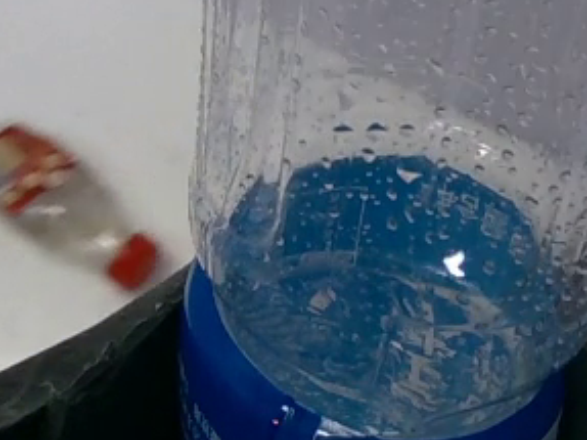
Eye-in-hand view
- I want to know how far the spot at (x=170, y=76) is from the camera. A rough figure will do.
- 65 cm
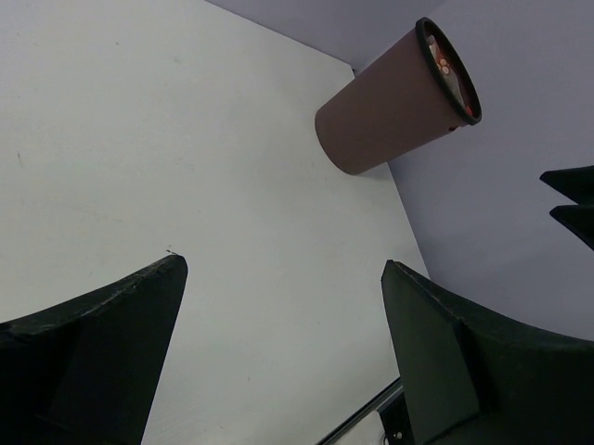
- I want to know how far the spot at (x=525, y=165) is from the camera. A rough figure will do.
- 73 cm
